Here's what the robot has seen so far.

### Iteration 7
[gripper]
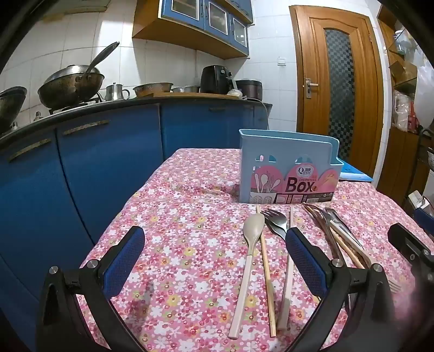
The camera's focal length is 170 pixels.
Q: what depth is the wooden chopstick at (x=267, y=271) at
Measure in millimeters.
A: The depth is 142 mm.
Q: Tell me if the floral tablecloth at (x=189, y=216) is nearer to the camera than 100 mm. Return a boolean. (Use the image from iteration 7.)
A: False
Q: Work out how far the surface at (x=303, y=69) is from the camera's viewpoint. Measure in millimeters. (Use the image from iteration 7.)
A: I'd say 1054 mm.

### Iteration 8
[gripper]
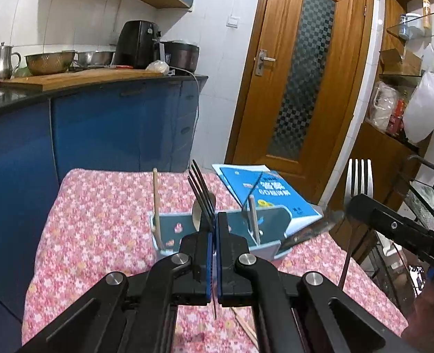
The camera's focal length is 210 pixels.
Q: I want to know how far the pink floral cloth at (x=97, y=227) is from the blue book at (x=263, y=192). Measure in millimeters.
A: Roughly 384 mm.
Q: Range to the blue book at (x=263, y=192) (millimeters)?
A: About 524 mm.
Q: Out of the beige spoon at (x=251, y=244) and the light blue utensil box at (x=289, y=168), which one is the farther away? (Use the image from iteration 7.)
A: Probably the light blue utensil box.
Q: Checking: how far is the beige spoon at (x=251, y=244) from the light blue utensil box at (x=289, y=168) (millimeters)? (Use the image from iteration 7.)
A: 128 mm or so.
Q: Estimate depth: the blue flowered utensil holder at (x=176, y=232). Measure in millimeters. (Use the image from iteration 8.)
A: Roughly 255 mm from the viewpoint.
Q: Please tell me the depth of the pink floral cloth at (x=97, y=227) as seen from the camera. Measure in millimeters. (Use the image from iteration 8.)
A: 321 mm, roughly.
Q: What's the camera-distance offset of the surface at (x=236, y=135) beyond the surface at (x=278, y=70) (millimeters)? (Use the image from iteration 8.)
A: Around 255 mm deeper.
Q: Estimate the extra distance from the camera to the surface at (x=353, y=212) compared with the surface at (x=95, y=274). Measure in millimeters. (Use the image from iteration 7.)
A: Around 159 mm, I think.
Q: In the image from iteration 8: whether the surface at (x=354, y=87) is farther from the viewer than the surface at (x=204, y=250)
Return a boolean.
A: True
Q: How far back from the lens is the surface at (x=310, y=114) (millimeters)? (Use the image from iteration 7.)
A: 1186 mm or so.
